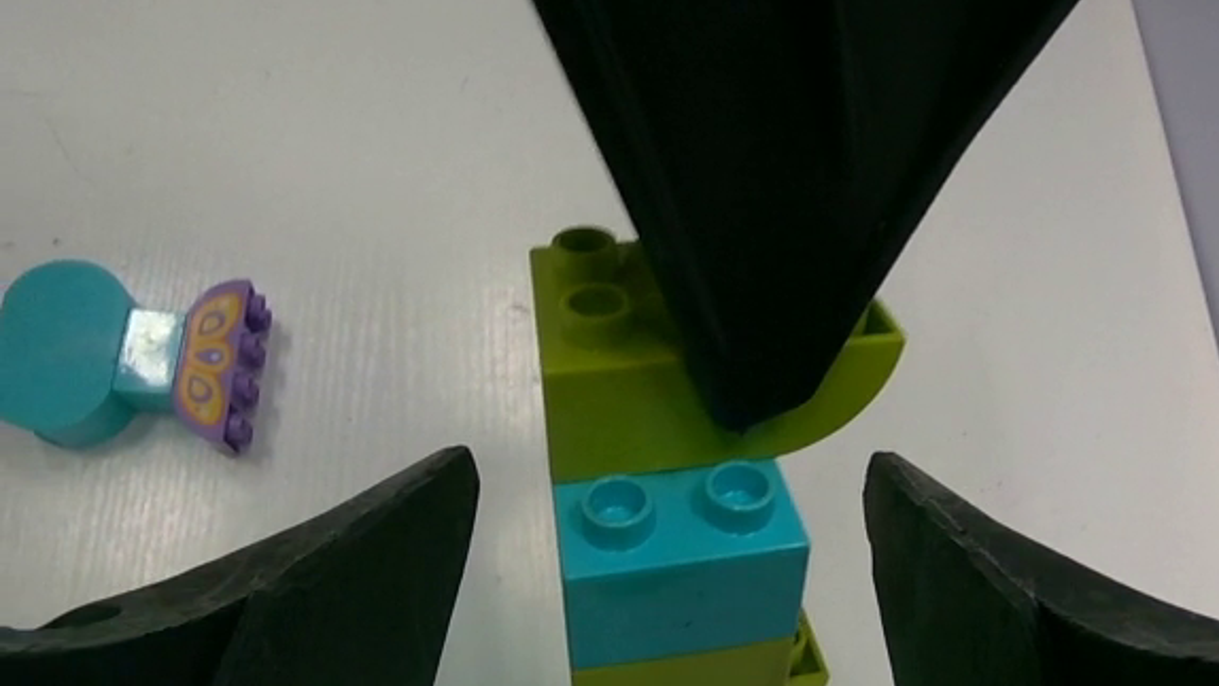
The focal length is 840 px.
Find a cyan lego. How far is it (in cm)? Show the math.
Pixel: (682, 561)
Edge pixels: (563, 576), (807, 548)
Size in the image = √((807 − 563)² + (576 − 548)²) = 246 px
Physical size ≈ 3.0 cm
Distance = focal length × physical size ÷ size in the image = 840 × 3.0 ÷ 246 = 10.2 cm
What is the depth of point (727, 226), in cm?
8.3
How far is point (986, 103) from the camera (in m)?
0.081
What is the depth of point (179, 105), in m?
0.359
